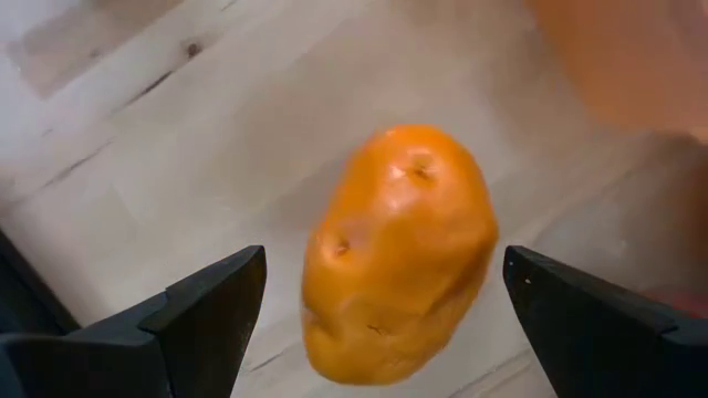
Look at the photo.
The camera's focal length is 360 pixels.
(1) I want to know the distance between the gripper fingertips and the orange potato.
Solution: approximately 15 mm
